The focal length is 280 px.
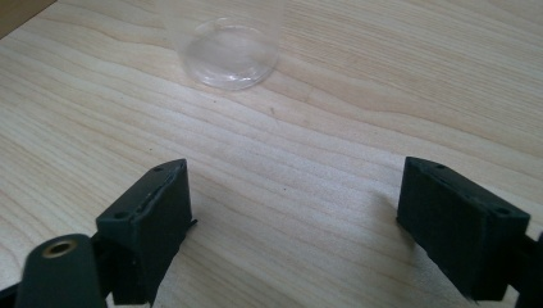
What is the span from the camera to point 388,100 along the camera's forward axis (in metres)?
0.13

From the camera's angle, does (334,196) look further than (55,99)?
No

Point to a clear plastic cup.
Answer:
(223,44)

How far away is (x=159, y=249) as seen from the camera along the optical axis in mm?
66

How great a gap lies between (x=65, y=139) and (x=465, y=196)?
145 millimetres

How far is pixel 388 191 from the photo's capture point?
0.349ft

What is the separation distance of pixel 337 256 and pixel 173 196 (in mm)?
58

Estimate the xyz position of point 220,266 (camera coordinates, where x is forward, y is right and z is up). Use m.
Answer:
(0.093, -0.017, -0.038)

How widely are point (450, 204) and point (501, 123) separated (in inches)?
3.28

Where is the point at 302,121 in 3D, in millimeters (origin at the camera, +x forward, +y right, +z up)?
(123, 14, 14)

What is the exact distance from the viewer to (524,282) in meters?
0.06

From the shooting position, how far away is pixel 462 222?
0.06m

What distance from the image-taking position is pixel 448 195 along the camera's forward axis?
68 mm

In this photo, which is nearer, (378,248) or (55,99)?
(378,248)

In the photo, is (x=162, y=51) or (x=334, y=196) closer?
(x=334, y=196)

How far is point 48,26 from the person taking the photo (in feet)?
0.51

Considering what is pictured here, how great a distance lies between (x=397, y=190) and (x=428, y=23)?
108 mm

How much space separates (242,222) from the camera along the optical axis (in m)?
0.10
